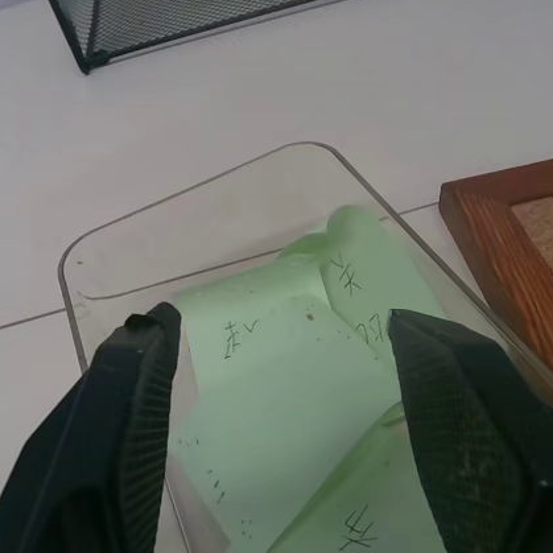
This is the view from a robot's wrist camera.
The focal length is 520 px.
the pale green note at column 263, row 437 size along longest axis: 7.5 centimeters.
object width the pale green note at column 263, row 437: 4.8 centimeters.
